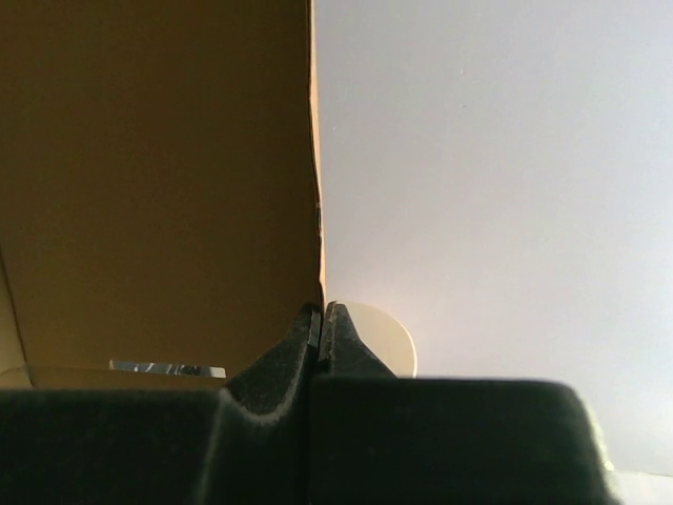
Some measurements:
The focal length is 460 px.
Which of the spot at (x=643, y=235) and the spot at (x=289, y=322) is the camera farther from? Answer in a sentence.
Ranking the spot at (x=643, y=235) and the spot at (x=289, y=322) by depth, the farther comes out as the spot at (x=643, y=235).

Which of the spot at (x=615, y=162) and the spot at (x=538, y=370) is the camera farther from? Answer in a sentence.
Ranking the spot at (x=615, y=162) and the spot at (x=538, y=370) by depth, the farther comes out as the spot at (x=538, y=370).

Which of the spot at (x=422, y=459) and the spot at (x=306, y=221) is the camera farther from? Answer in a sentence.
Ranking the spot at (x=422, y=459) and the spot at (x=306, y=221) by depth, the farther comes out as the spot at (x=306, y=221).

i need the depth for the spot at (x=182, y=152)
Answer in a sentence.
The distance from the camera to the spot at (x=182, y=152) is 155 millimetres.

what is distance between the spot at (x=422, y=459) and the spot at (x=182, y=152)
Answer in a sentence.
The distance of the spot at (x=422, y=459) from the spot at (x=182, y=152) is about 146 millimetres.

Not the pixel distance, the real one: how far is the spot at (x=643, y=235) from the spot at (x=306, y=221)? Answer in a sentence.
The 3D distance between the spot at (x=643, y=235) and the spot at (x=306, y=221) comes to 650 millimetres.

